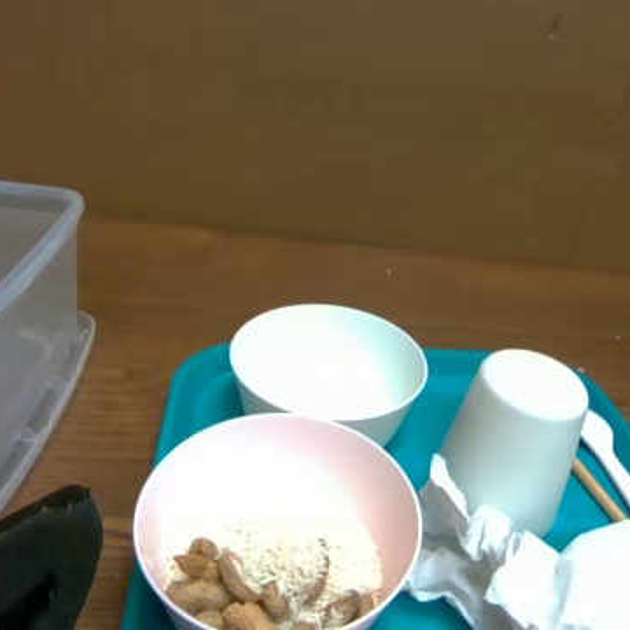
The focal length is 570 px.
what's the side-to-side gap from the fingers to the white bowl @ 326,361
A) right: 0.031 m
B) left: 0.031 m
B) left: 0.031 m
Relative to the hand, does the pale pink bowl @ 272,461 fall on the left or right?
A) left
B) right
A) left
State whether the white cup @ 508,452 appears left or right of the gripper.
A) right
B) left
A) right
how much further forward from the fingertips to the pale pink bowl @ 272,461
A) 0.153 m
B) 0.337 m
A) 0.153 m
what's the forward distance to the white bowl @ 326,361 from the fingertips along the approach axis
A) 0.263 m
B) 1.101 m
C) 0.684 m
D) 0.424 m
A) 0.263 m
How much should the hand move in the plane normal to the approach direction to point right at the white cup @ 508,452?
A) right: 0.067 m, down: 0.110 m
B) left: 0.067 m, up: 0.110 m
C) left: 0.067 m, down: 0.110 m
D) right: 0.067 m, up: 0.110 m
A) right: 0.067 m, down: 0.110 m
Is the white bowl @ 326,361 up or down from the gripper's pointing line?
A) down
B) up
A) down
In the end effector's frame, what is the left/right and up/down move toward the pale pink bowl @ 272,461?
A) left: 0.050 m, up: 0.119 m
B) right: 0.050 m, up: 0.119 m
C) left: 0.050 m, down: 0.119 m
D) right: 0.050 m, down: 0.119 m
C) left: 0.050 m, down: 0.119 m
